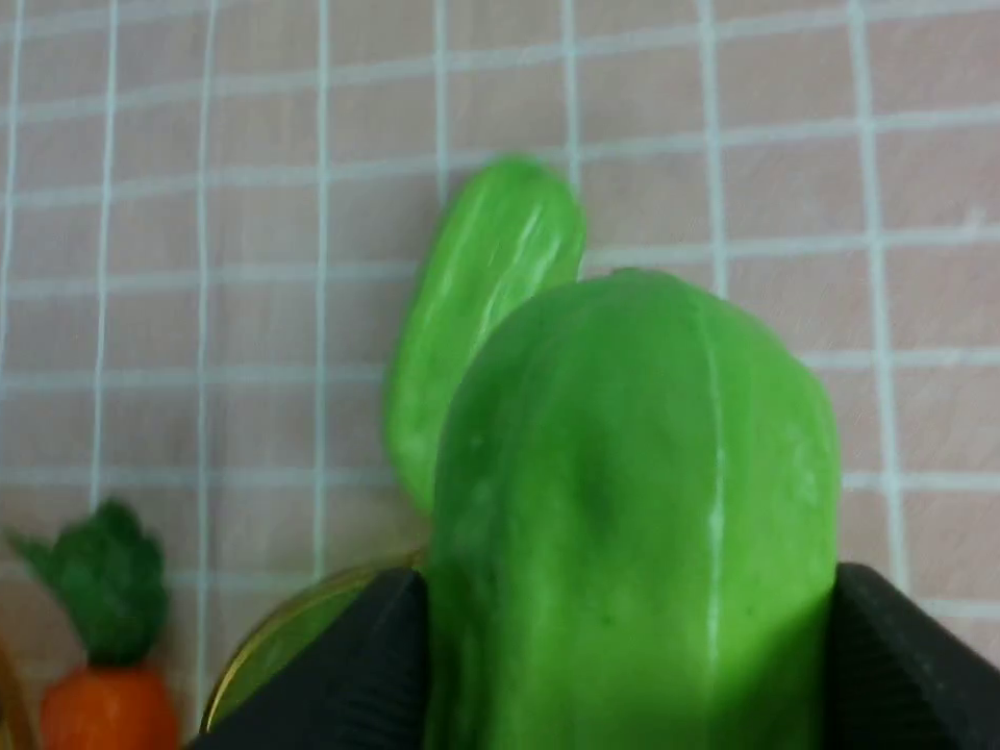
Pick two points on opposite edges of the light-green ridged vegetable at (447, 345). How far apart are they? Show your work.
Real size ≈ 9.9 cm
Edges: (386, 444), (556, 175)
Apparent size = √((556 - 386)² + (444 - 175)²) = 318 px
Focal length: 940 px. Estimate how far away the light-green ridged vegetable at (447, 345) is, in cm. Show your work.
Distance = focal length · real size / apparent size = 940 · 9.9 / 318 = 29.3 cm
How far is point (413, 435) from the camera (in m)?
0.27
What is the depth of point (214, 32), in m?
0.35
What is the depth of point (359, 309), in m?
0.33
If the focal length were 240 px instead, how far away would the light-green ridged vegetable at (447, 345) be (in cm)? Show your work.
Distance = focal length · real size / apparent size = 240 · 9.9 / 318 = 7.5 cm
